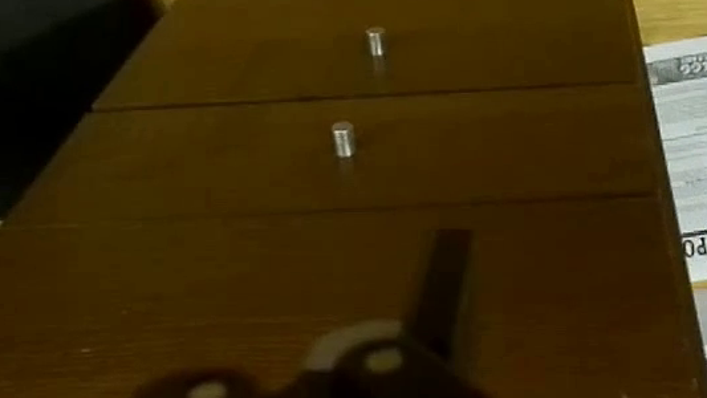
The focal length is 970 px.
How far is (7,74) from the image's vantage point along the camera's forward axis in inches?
36.89

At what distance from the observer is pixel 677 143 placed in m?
0.895

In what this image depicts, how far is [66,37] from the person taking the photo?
0.907 meters

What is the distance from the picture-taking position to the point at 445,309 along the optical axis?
13.1 cm

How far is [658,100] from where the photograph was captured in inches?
34.30

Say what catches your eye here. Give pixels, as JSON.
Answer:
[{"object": "lowest cabinet drawer", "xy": [466, 25]}]

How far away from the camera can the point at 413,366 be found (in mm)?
117

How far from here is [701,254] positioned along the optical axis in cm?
96.5
